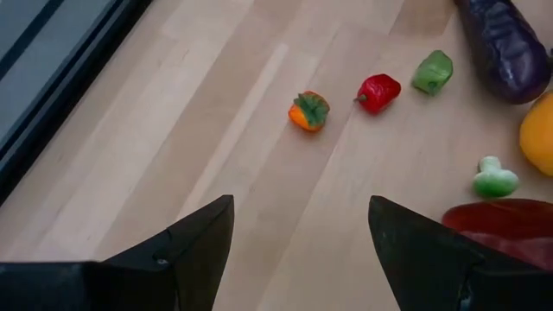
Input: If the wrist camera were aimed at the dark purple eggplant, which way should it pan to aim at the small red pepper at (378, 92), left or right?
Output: left
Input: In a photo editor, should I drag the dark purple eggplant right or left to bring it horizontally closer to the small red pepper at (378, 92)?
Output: left
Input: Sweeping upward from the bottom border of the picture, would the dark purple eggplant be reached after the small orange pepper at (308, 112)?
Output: yes
